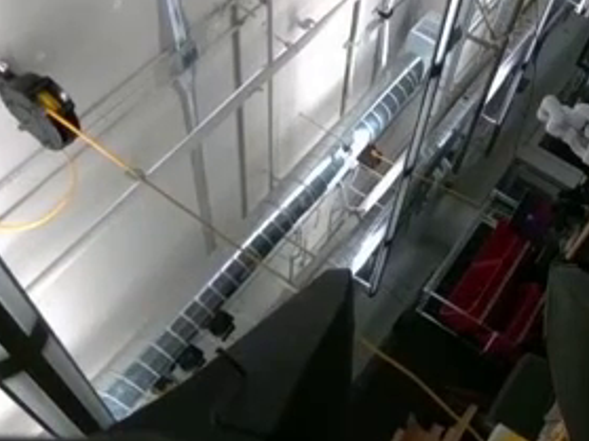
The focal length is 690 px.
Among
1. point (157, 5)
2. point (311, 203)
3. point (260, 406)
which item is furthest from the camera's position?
point (311, 203)

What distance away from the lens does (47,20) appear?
2605 millimetres

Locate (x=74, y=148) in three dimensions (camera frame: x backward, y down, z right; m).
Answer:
(-3.135, -0.321, -0.954)

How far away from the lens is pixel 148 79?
3.293 meters

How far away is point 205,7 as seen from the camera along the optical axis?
3.345 m

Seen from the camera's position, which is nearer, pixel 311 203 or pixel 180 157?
pixel 180 157

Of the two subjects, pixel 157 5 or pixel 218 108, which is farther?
pixel 218 108

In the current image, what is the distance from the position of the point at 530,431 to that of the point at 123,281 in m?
2.369

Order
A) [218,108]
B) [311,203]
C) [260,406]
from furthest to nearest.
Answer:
[311,203]
[218,108]
[260,406]

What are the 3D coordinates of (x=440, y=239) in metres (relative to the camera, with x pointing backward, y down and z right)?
(-5.295, 0.148, 1.148)

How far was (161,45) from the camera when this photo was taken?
10.602ft

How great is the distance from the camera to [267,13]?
3.784 meters

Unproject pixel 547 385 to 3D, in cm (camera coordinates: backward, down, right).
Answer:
(-297.6, 73.5, 112.9)

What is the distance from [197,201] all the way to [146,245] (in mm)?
420

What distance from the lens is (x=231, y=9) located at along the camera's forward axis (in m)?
3.515

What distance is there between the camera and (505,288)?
4.997m

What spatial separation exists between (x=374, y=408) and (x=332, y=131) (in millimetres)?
2109

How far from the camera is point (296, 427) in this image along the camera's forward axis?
0.225 feet

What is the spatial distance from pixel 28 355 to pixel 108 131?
4.507ft

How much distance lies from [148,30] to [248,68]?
0.920 meters

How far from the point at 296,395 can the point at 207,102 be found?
3830 mm

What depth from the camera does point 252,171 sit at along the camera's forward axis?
463.1 cm

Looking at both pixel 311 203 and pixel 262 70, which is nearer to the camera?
pixel 262 70
